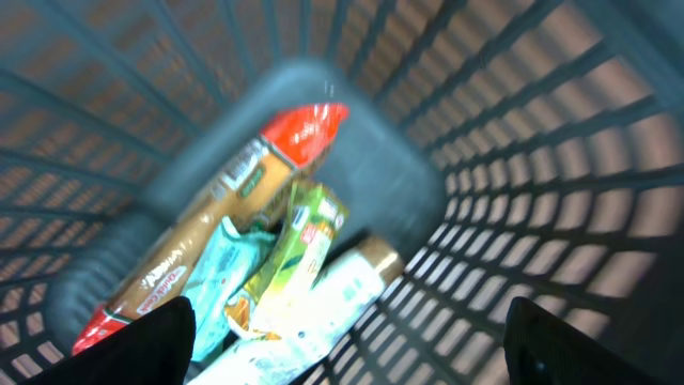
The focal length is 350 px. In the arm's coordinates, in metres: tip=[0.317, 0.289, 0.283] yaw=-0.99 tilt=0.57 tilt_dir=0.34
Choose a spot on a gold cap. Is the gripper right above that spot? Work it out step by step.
Gold cap: at (376, 250)
Going straight down, the gripper lands at: (305, 257)
Error right in the picture ≈ 0.067 m
Error up in the picture ≈ 0.003 m
Picture right, in the arm's axes = (cos(yaw), sin(yaw)) = (cos(-0.99), sin(-0.99)) = (0.549, -0.836)
Picture up, in the arm's axes = (-sin(yaw), cos(yaw)) = (0.836, 0.549)
Move = error right × picture right + error up × picture up = 0.067 × (0.549, -0.836) + 0.003 × (0.836, 0.549) = (0.039, -0.054) m
Target = tip + move = (0.317, 0.289) + (0.039, -0.054) = (0.356, 0.235) m
Distance to move = √(0.039² + (-0.054)²) = 0.067 m
Lined up (within 0.02 m)? 0.067 ≥ 0.02, so no
